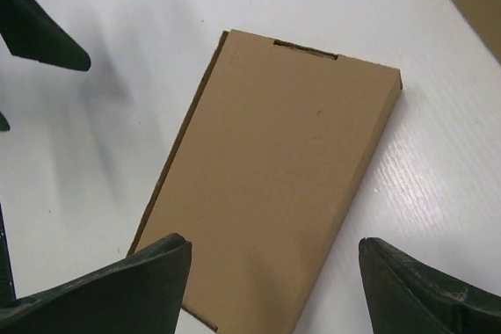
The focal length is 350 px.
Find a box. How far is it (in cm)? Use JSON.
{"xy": [282, 129], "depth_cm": 22.7}
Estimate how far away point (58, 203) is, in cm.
34.7
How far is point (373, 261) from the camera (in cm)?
13.0
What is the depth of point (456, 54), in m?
0.224
